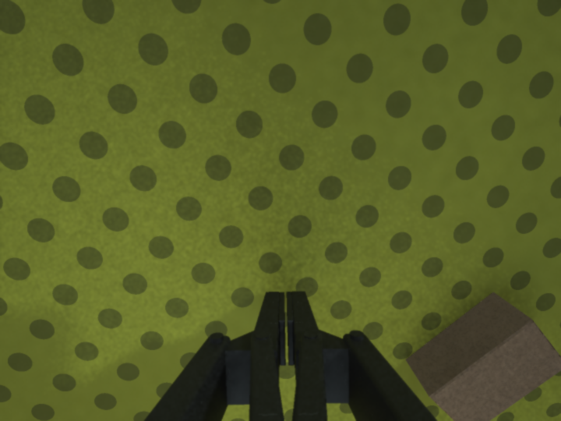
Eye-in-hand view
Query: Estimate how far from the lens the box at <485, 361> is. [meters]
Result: The camera is 0.150 m from the box at <485, 361>.
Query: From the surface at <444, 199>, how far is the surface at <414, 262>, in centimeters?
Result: Around 3.6 cm.
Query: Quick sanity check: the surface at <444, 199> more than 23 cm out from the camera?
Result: No
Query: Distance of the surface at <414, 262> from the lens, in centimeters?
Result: The surface at <414, 262> sits about 16.2 cm away.
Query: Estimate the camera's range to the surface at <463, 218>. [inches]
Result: Around 6.2 in.
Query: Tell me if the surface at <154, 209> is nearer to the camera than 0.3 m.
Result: Yes
